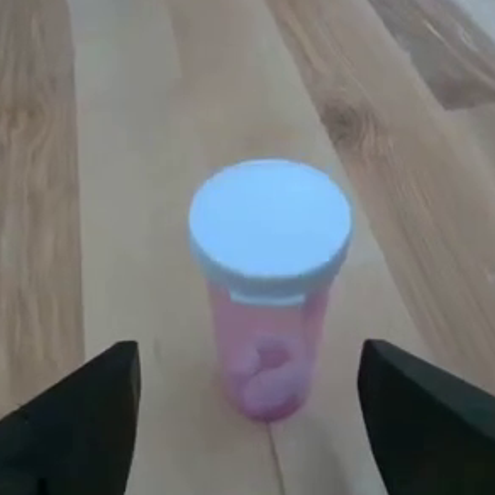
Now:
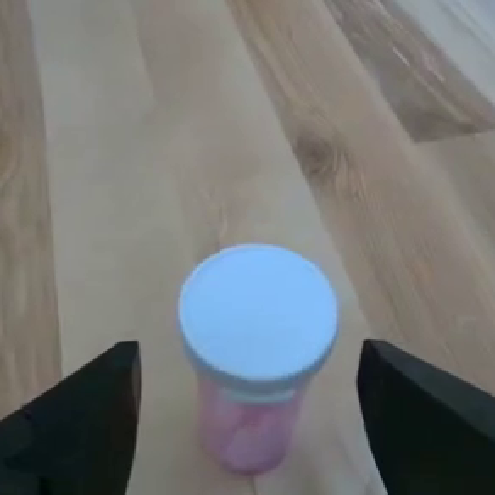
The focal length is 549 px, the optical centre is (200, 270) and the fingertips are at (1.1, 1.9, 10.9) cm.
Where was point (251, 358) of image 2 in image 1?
[262, 262]
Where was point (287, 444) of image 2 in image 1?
[305, 390]
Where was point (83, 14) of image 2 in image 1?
out of view
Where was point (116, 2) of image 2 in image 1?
out of view
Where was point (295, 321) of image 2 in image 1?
[308, 228]
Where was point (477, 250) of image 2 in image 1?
out of view
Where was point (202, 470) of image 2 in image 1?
[218, 415]
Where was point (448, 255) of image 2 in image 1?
[478, 214]
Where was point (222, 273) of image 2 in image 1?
[236, 188]
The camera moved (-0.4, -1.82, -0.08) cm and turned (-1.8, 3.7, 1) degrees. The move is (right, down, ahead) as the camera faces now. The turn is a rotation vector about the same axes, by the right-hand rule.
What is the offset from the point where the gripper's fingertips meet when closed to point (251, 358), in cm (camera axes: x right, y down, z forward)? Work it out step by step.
Same point in image 1: (262, 262)
Lens distortion: small
Corrected for the turn = (262, 262) rotated by (1.8, -3.7, -1) degrees = (226, 244)
Shift in y = 244 - 358 = -114 px
Pixels from centre = 244 - 270 = -26 px
Depth = (focal length * move down - pixels from centre * move ahead) / shift = (549 * (-1.82) - (-26) * (-0.08)) / (-114) = (-999.18 - 2.08) / (-114) = -1001.26 / (-114) = 8.8 cm
Right of the camera = (x - centre x) * depth / focal length = (251 - 200) * 8.8 / 549 = 0.8 cm
Down from the camera = (y - centre y) * depth / focal length = (358 - 270) * 8.8 / 549 = 1.4 cm
From the fingertips = (right, down, depth) - fingertips = (0.8, 1.4, 8.8) - (1.1, 1.9, 10.9) = (-0.3, -0.5, -2.1) cm
If I closed now, would that point be between the fingertips? maybe
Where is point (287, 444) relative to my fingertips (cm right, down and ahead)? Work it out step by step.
Same point in image 1: (305, 390)
Lens distortion: small
Corrected for the turn = (305, 390) rotated by (1.8, -3.7, -1) degrees = (270, 369)
Shift in y = 369 - 444 = -75 px
Pixels from centre = 369 - 270 = 99 px
Depth = (focal length * move down - pixels from centre * move ahead) / shift = (549 * (-1.82) - 99 * (-0.08)) / (-75) = (-999.18 - (-7.92)) / (-75) = -991.26 / (-75) = 13.2 cm
Right of the camera = (x - centre x) * depth / focal length = (287 - 200) * 13.2 / 549 = 2.1 cm
Down from the camera = (y - centre y) * depth / focal length = (444 - 270) * 13.2 / 549 = 4.2 cm
From the fingertips = (right, down, depth) - fingertips = (2.1, 4.2, 13.2) - (1.1, 1.9, 10.9) = (1.0, 2.3, 2.3) cm
If I closed now, would that point be between the fingertips? no
